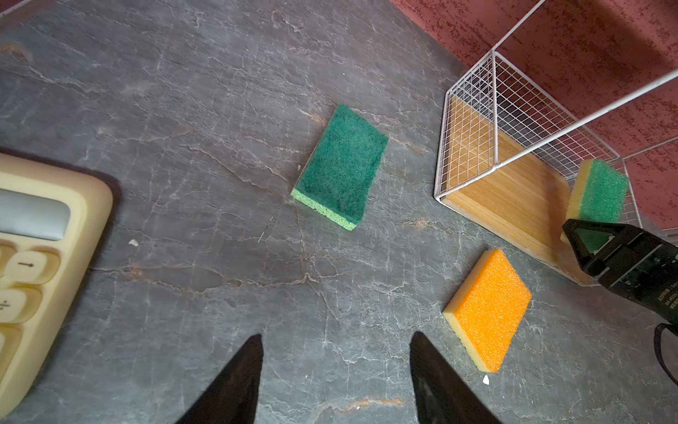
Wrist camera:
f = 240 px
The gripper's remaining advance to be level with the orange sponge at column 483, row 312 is 11.9 centimetres.
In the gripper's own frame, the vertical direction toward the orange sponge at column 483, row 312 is down.
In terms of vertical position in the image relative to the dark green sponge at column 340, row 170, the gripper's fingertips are further down.
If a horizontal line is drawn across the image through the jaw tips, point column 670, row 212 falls above it.
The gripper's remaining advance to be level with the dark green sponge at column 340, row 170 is 16.8 centimetres.
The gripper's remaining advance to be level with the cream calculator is 7.1 centimetres.
